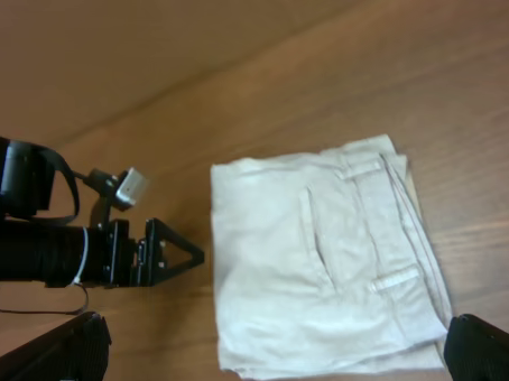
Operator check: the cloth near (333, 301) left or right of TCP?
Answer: Right
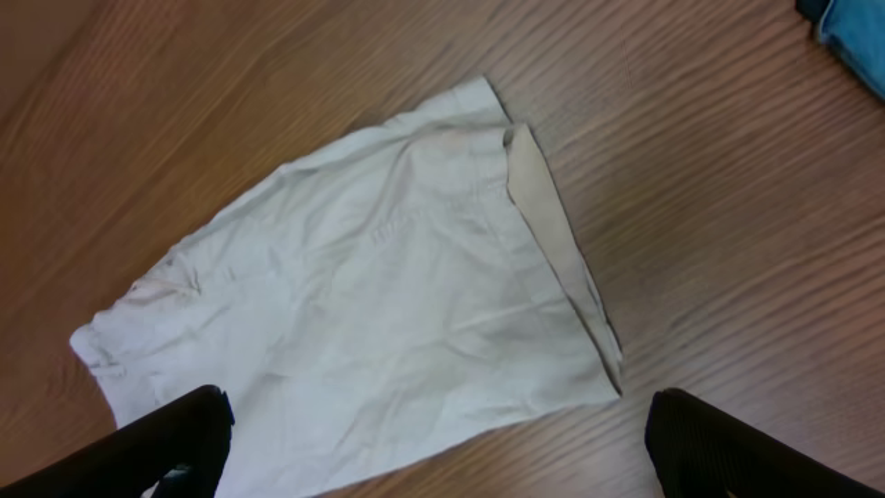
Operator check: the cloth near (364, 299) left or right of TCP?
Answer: Left
